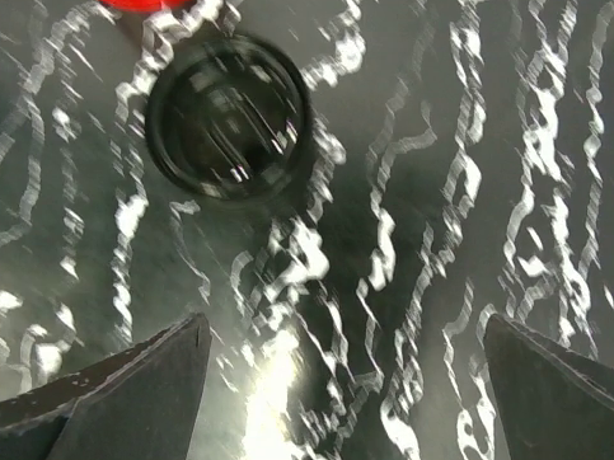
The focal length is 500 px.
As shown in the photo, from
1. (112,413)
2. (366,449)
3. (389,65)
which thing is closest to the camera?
(112,413)

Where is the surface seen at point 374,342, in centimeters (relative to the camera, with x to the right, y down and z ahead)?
(4.7, 7.9, 34.3)

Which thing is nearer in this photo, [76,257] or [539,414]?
[539,414]

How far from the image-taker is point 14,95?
0.37 meters

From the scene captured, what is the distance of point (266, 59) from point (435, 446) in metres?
0.27

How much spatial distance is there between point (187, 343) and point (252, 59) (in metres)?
0.19

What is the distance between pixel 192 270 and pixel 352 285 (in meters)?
0.11

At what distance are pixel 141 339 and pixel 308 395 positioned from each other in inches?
4.75

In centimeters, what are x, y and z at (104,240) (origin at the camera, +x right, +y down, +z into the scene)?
(-13.9, 0.8, 35.7)

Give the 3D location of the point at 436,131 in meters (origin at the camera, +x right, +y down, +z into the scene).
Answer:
(0.095, -0.072, 0.360)

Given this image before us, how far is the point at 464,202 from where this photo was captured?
354 millimetres

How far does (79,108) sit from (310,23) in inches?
6.89

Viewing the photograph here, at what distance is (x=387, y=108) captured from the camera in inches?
14.30

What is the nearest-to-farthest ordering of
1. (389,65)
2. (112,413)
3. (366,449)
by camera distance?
(112,413)
(366,449)
(389,65)

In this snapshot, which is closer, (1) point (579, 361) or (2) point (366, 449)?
(1) point (579, 361)

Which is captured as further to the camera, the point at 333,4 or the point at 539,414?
the point at 333,4

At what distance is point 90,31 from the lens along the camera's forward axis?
0.38m

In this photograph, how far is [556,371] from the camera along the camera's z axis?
9.3 cm

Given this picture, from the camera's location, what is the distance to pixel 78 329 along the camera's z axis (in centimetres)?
35.0

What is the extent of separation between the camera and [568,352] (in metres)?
0.10

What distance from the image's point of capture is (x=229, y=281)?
0.35 metres

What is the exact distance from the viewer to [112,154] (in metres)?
0.36

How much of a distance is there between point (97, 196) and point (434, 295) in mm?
246
